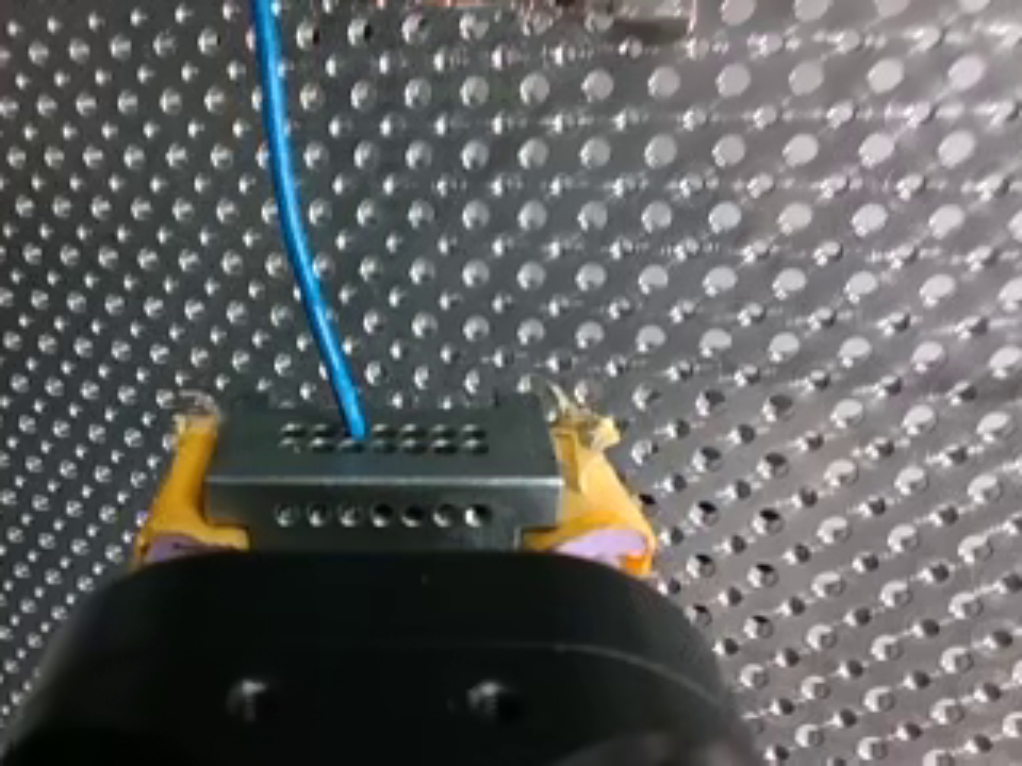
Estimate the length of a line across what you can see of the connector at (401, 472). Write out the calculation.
Physical span ≈ 4.6 cm
Opposite edges: (205, 472), (560, 472)
Span in pixels = 560 - 205 = 355 px
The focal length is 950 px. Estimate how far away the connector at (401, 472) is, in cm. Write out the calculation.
Depth = focal length · physical span / span in pixels = 950 · 4.6 / 355 = 12.3 cm
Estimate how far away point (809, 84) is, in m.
0.27
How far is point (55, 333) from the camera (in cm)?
42.3
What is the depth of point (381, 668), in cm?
7.8
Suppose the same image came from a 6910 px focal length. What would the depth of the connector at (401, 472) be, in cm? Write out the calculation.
Depth = focal length · physical span / span in pixels = 6910 · 4.6 / 355 = 89.5 cm
